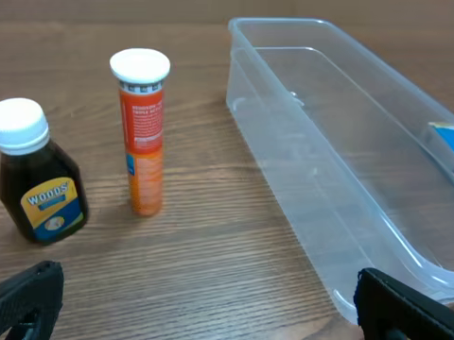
### Judging by the camera image, is 'the gripper is not to the right of the bottle at (42, 193)' false or true?
false

### For a narrow frame that holds only half the photo, right or left, which half should go in so the container at (334, 116) is excluded?
left

### Would shoving the container at (334, 116) rightward bring it closer to the middle of the picture?
no

